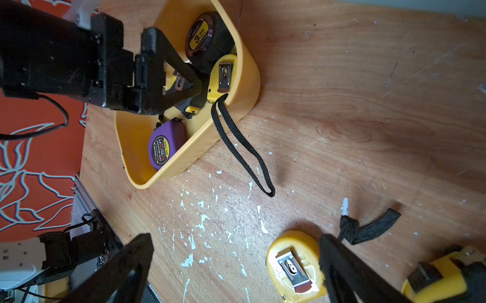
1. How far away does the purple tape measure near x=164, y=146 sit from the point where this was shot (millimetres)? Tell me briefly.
Depth: 261 mm.
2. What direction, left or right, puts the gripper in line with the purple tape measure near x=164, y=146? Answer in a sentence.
For the purple tape measure near x=164, y=146, it's left.
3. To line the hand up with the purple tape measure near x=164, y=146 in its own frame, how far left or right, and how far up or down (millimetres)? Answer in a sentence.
You'd move 115 mm left and 27 mm down.
